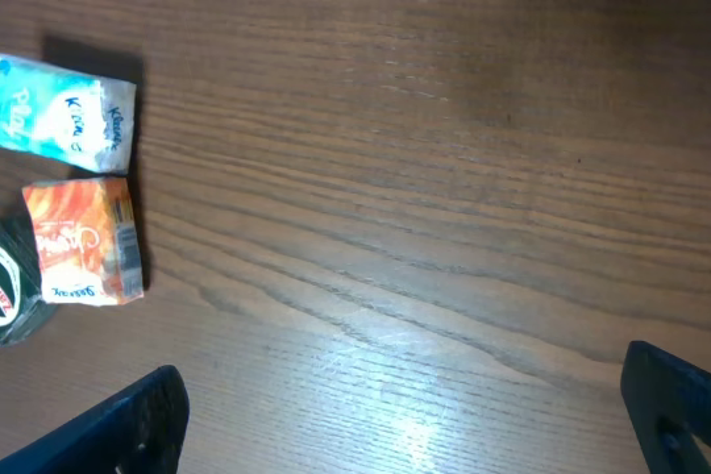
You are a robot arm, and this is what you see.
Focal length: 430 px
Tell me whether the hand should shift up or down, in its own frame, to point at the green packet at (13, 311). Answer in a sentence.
Go down.
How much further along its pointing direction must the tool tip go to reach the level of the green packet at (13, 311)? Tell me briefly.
14.6 cm in the pointing direction.
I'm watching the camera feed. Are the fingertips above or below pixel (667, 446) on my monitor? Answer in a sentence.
The fingertips appear above pixel (667, 446) in the photo.
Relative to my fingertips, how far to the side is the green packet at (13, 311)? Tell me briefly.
Looks like 23.5 cm left.
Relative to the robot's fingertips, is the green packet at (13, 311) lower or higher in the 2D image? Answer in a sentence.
In the 2D image, the green packet at (13, 311) appears higher than the robot's fingertips.
